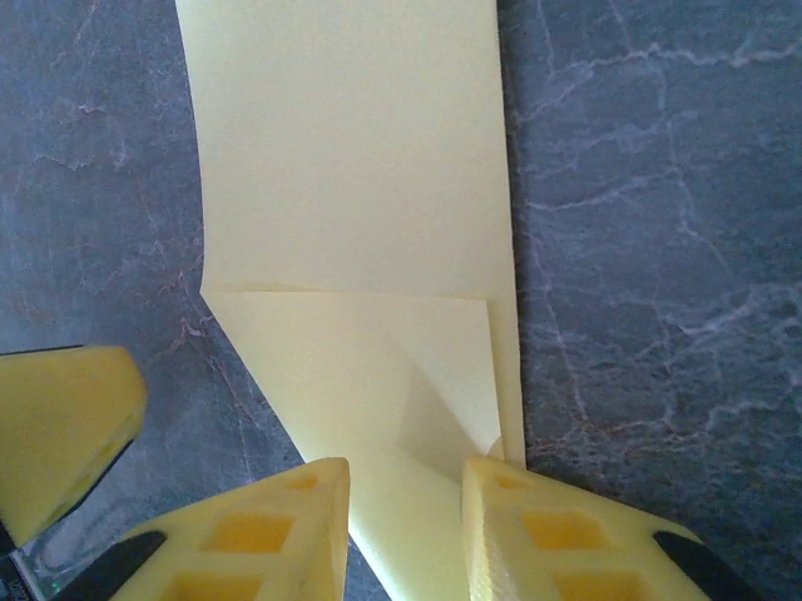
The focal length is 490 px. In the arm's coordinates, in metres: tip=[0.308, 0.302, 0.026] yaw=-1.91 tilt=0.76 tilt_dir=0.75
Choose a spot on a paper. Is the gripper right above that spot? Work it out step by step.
Paper: pixel (348, 118)
Spot straight below the gripper: (430, 467)
Gap right in the image ≈ -0.021 m
Gap up in the image ≈ 0.070 m
Image right, in the arm's axes = (cos(yaw), sin(yaw)) = (cos(-1.91), sin(-1.91)) = (-0.333, -0.943)
Image up, in the arm's axes = (-sin(yaw), cos(yaw)) = (0.943, -0.333)
Move = gap right * image right + gap up * image up = -0.021 * (-0.333, -0.943) + 0.070 * (0.943, -0.333) = (0.073, -0.004) m
Target = tip + move = (0.308, 0.302) + (0.073, -0.004) = (0.381, 0.298) m
Length of the move = sqrt(0.073^2 + (-0.004)^2) = 0.073 m
Lined up (within 0.02 m)? 0.073 >= 0.02, so no
